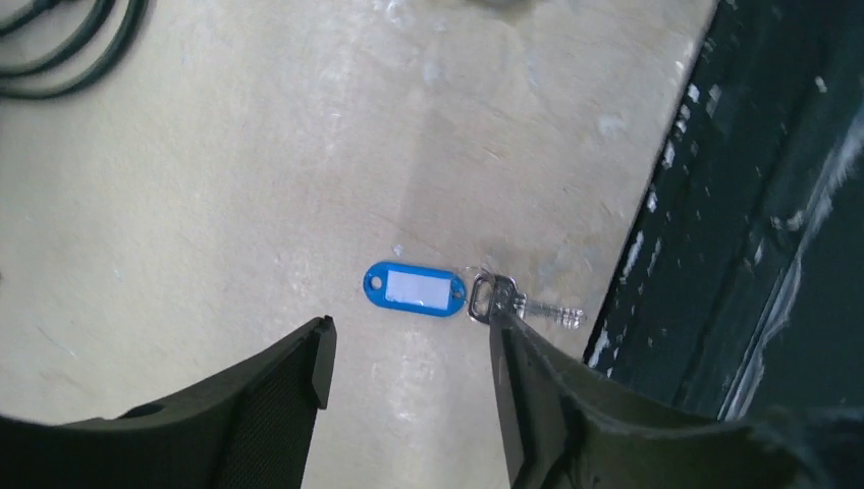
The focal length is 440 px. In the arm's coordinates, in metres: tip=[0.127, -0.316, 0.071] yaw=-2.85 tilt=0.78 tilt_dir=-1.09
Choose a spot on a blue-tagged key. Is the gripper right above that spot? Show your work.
Blue-tagged key: at (403, 287)
Going straight down, the gripper lands at: (443, 289)
Error right in the image: about -0.019 m
Error up in the image: about -0.001 m
Image right, in the arm's axes = (cos(yaw), sin(yaw)) = (cos(-2.85), sin(-2.85)) = (-0.958, -0.287)
Image up, in the arm's axes = (-sin(yaw), cos(yaw)) = (0.287, -0.958)
Move = error right * image right + error up * image up = -0.019 * (-0.958, -0.287) + (-0.001) * (0.287, -0.958) = (0.018, 0.006) m
New position = tip + move = (0.127, -0.316) + (0.018, 0.006) = (0.145, -0.310) m
Distance to move = sqrt(0.018^2 + 0.006^2) = 0.019 m
Lined up (within 0.02 m)? 0.019 < 0.02, so yes
